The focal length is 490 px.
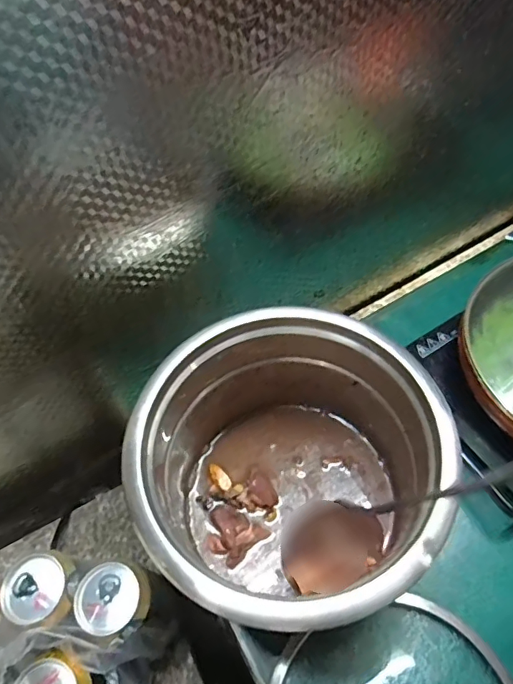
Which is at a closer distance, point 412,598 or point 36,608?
point 36,608

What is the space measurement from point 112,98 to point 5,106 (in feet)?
0.478

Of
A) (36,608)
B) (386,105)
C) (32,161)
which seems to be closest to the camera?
(36,608)

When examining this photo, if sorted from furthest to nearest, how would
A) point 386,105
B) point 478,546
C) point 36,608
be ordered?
point 478,546 > point 386,105 > point 36,608

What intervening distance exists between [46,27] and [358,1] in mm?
436

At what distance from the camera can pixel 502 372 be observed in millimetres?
577

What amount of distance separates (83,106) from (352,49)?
453mm

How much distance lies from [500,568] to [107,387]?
0.523 m

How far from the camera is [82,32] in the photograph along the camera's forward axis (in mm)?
652

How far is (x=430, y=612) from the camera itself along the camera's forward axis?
19.95 inches

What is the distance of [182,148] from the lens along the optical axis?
1.834 feet

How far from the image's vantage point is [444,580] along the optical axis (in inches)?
20.77

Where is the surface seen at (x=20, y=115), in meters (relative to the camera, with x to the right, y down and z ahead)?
(-0.328, -0.315, 0.686)

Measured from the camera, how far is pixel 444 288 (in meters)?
0.788

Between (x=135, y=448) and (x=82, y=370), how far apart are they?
296 millimetres

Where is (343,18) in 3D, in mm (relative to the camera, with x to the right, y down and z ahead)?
(71, -263, 401)

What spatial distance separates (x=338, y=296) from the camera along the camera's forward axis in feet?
2.356

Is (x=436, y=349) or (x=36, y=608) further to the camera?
(x=436, y=349)

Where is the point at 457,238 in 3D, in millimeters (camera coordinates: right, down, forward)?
(329, -170, 808)

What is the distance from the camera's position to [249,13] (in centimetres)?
35.1

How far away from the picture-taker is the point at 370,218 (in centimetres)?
62.1

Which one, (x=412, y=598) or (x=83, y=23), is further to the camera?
(x=83, y=23)

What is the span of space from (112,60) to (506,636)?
33.63 inches
